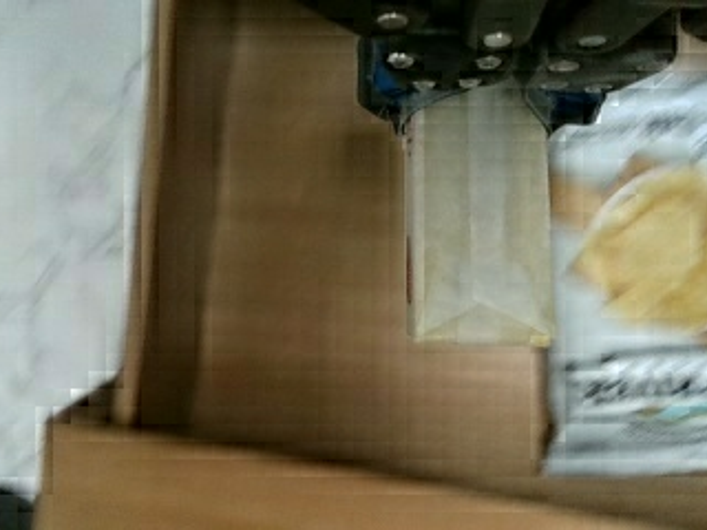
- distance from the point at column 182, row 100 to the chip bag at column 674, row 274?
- 22.2 centimetres
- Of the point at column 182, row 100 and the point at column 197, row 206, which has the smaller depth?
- the point at column 182, row 100
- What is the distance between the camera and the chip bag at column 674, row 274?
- 29.5 centimetres
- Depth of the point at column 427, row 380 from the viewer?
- 36.0 centimetres
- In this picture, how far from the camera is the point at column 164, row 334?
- 31.8 centimetres
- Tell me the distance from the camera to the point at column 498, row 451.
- 36.0 centimetres
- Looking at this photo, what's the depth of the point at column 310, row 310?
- 36.2 centimetres
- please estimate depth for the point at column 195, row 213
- 32.7 centimetres
